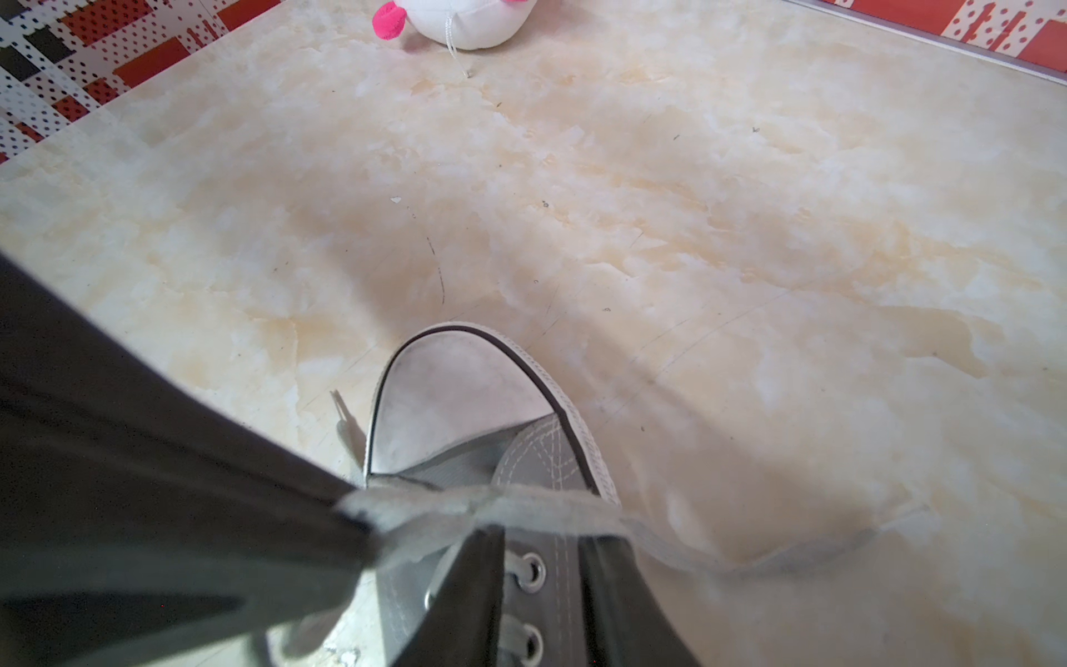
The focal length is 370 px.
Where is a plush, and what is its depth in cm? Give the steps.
Location: (464, 24)
Opposite edges: (373, 27), (519, 27)
Apparent size = 519 - 373 = 146 px
True size ≈ 11.6 cm
Distance from the camera = focal length * true size / apparent size = 370 * 11.6 / 146 = 29.4 cm
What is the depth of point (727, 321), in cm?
18.3
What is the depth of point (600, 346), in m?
0.185
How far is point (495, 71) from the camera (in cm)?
29.2
